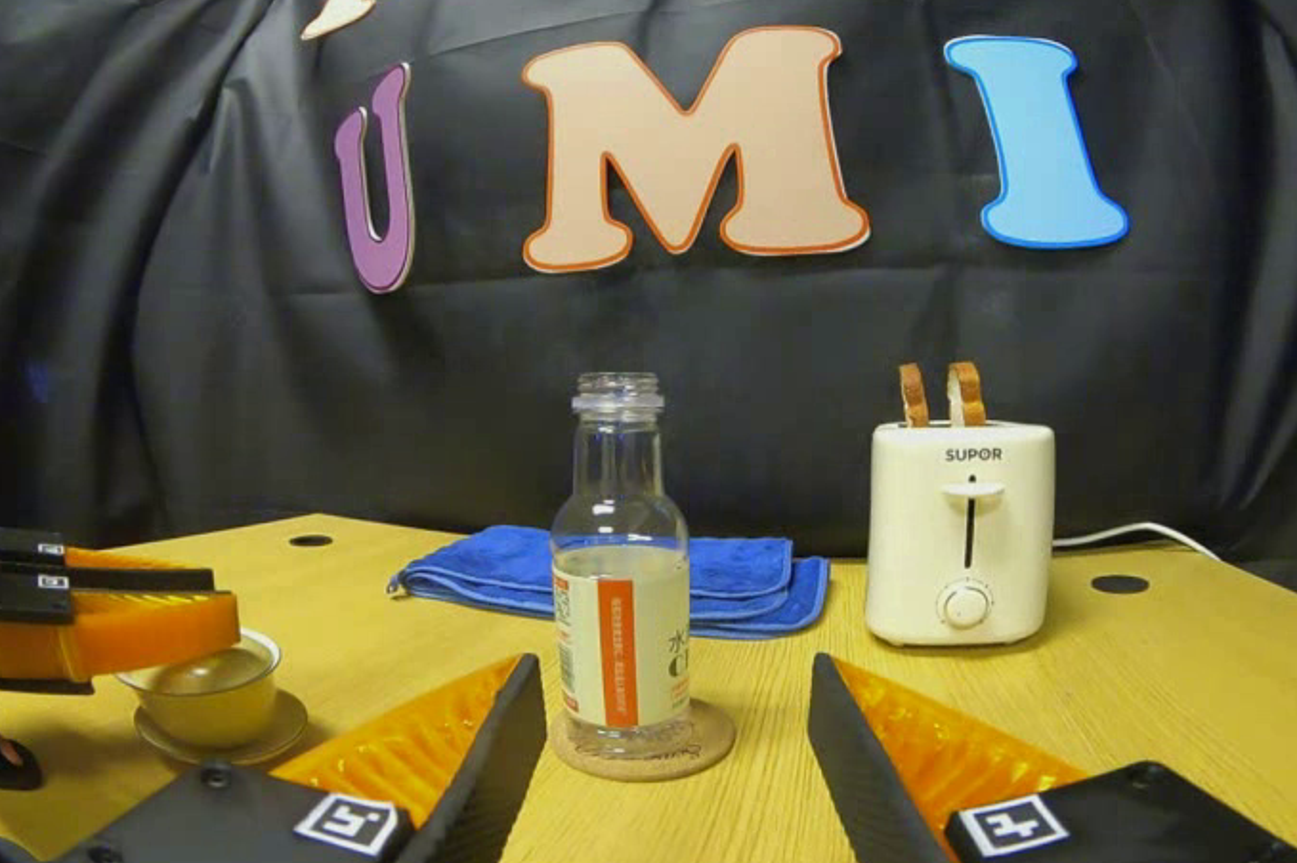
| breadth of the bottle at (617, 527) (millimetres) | 52 |
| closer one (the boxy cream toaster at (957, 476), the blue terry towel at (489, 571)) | boxy cream toaster |
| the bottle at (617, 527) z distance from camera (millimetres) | 227 |
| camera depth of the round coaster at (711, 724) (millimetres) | 264 |
